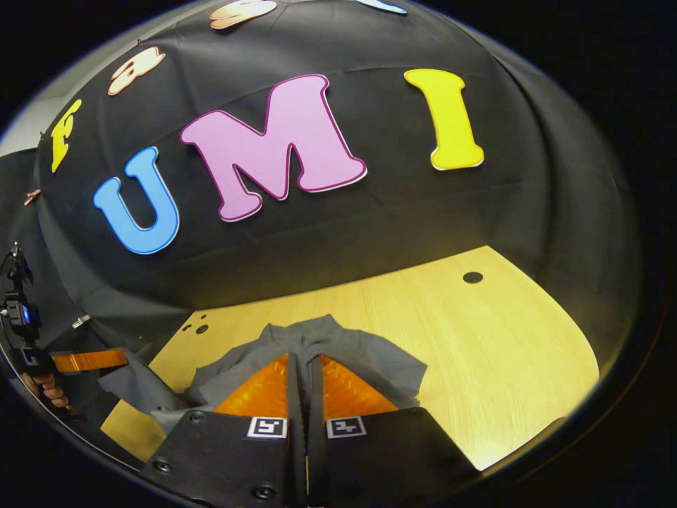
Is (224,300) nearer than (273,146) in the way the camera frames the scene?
No

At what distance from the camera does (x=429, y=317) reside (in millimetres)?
443

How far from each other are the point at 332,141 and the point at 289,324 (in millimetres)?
507

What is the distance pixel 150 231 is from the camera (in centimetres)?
47.3

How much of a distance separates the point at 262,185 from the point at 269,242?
0.17 meters

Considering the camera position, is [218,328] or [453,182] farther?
[218,328]

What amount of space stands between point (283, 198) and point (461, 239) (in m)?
0.50

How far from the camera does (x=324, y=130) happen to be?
1.299 feet

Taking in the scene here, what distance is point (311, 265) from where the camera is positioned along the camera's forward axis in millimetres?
609

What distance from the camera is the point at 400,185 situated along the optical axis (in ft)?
1.58

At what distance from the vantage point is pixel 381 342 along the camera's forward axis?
0.40 meters

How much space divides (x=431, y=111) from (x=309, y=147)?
296 millimetres

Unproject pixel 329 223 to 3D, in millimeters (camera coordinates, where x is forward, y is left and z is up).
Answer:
(529, 19, 82)

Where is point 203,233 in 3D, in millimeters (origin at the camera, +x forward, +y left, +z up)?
(509, 347, 62)

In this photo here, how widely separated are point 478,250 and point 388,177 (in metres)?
0.39

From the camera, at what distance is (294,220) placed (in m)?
0.51

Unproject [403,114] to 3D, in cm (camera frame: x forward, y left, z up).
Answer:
(38.1, -15.3, 33.1)

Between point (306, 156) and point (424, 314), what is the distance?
452 millimetres

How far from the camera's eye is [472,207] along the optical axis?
52.6 cm

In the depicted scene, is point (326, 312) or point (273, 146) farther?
point (326, 312)

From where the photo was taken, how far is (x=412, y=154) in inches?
17.19
